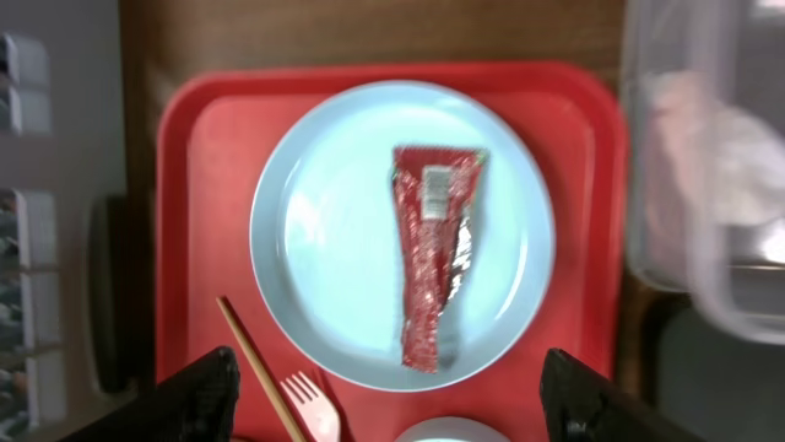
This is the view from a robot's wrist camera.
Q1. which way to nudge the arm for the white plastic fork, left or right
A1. My answer: left.

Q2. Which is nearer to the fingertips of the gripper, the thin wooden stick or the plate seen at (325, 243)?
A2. The nearer one: the plate.

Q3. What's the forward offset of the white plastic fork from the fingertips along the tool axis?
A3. Still 120 mm.

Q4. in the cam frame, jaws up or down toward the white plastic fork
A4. That's a move down.

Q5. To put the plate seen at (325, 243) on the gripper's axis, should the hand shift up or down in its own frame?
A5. You'd move down.

